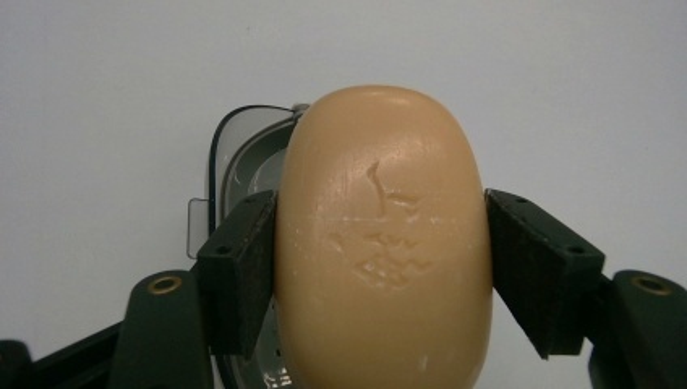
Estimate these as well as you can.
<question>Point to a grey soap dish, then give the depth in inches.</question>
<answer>(238, 162), 6.0 inches</answer>
